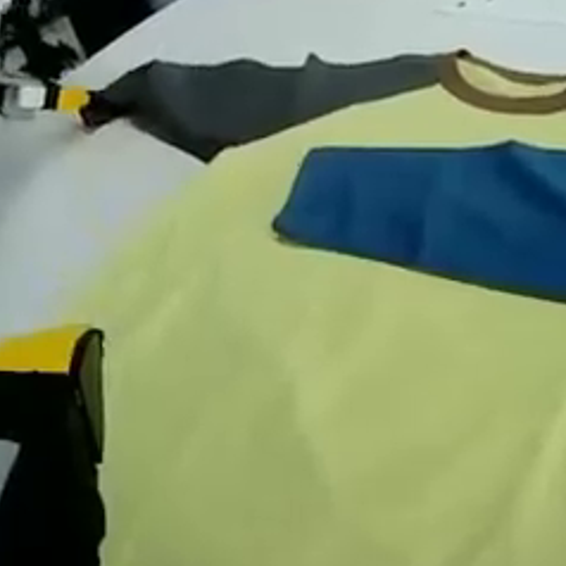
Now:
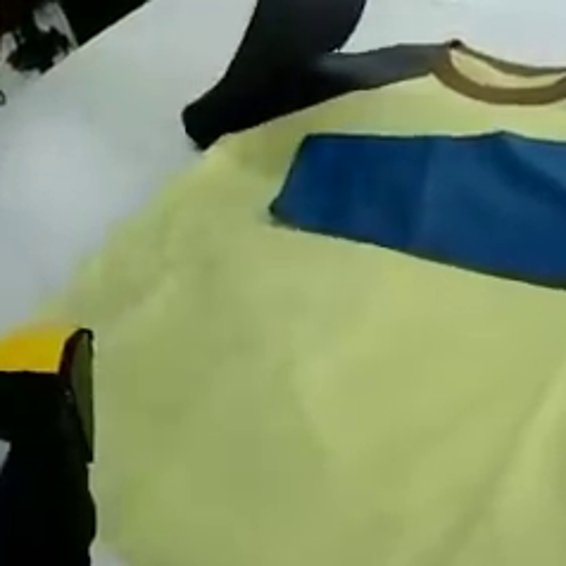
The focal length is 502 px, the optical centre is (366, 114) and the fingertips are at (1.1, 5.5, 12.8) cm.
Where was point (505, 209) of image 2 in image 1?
[515, 222]
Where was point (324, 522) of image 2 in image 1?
[329, 540]
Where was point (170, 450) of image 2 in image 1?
[172, 471]
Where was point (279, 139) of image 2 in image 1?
[283, 152]
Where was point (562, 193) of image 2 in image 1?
out of view
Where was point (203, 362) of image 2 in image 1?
[206, 381]
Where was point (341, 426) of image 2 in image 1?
[346, 445]
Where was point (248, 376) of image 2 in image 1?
[252, 395]
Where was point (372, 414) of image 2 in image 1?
[378, 433]
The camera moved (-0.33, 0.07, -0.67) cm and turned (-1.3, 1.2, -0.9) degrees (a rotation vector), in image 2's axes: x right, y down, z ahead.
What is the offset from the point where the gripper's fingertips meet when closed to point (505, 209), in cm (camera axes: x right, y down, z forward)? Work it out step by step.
Same point in image 1: (515, 222)
Lens distortion: small
With the camera's turn undone = (515, 222) rotated by (1.3, -1.2, 0.9) degrees = (501, 212)
Parallax in x = 501 - 505 = -4 px, too small to triangulate
Estimated depth ≈ 28.1 cm
Right of the camera ≈ 8.1 cm
Down from the camera ≈ 5.5 cm
Offset = (right, down, depth) - fingertips = (8.1, 5.5, 28.1) - (1.1, 5.5, 12.8) = (7.0, 0.0, 15.3) cm
Between the fingers? no
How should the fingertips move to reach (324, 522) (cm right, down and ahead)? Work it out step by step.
Same point in image 1: (329, 540)
Lens distortion: too large to triangulate
Estimated depth ≈ 16.0 cm
Right of the camera ≈ -1.8 cm
Down from the camera ≈ 17.2 cm
Offset = (right, down, depth) - fingertips = (-1.8, 17.2, 16.0) - (1.1, 5.5, 12.8) = (-2.9, 11.7, 3.2) cm
Between the fingers? no
